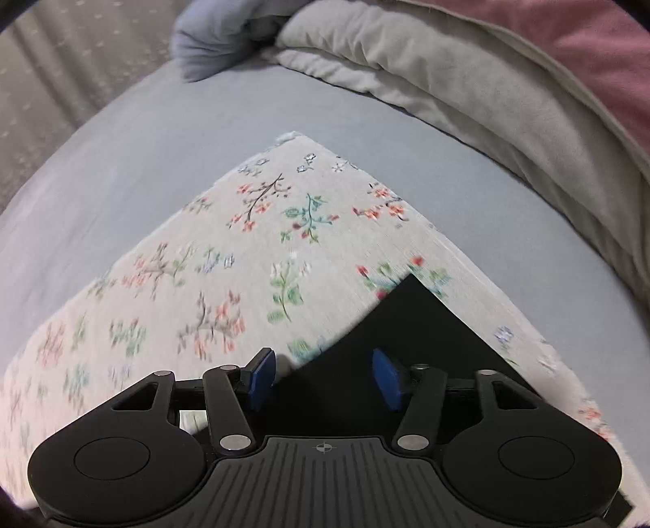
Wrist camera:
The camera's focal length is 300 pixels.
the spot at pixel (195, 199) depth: 22.8 cm
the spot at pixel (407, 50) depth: 17.0 cm
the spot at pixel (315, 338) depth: 14.8 cm
